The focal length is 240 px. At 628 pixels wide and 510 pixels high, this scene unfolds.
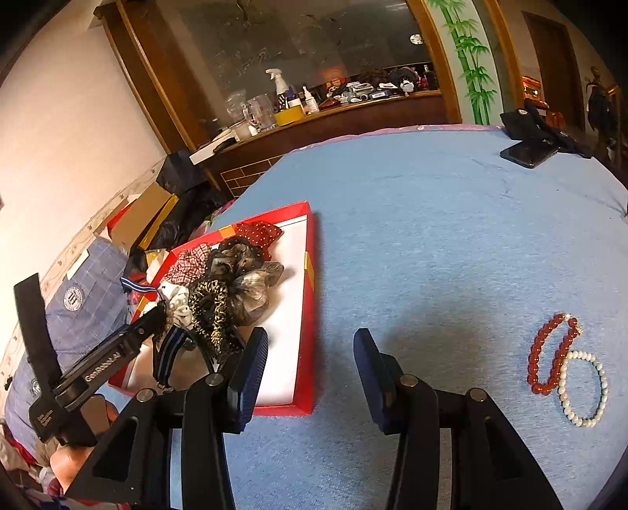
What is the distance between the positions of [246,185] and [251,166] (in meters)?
0.135

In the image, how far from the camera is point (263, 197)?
0.479m

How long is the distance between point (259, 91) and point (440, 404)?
4.085ft

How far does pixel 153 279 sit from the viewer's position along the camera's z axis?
0.332 metres

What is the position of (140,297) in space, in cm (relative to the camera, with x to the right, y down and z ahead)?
(-72.2, 11.4, 84.3)

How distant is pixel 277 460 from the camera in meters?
0.131

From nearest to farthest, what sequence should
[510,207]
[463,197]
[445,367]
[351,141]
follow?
1. [445,367]
2. [510,207]
3. [463,197]
4. [351,141]

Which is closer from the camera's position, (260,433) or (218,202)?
(260,433)

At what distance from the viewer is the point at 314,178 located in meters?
0.455

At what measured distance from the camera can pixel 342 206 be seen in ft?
1.107

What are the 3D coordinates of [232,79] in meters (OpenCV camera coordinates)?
(-0.381, -0.944, 0.865)

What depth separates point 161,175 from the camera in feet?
3.890

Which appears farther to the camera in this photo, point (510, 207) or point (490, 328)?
point (510, 207)

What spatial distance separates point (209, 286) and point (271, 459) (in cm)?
15.3

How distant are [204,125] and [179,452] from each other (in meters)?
1.465

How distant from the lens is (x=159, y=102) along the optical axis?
39.11 inches

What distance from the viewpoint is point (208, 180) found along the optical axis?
1243mm

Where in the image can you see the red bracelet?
[552, 355]
